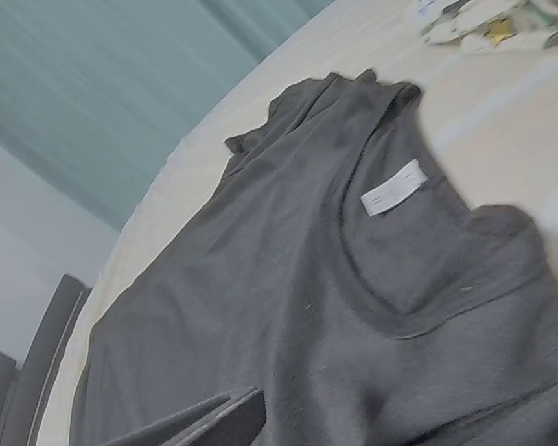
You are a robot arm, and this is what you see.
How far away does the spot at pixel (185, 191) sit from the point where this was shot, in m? 0.637 m
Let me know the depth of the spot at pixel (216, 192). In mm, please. 397 mm
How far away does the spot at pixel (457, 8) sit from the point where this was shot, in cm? 18.0 cm
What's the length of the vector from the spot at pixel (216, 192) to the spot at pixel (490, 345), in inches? 13.8 in
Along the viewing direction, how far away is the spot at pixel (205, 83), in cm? 172.3 cm
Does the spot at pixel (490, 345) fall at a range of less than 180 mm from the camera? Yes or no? yes
